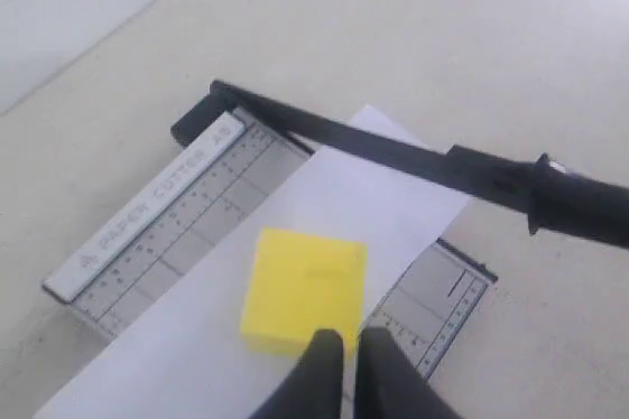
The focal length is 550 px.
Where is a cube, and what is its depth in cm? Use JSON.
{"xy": [304, 289], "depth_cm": 29.4}
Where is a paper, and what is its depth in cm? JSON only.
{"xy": [169, 392], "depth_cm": 31.3}
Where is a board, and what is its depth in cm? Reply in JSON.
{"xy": [158, 219], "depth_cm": 35.0}
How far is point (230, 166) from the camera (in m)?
0.369
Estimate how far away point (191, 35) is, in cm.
45.2
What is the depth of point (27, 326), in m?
0.364
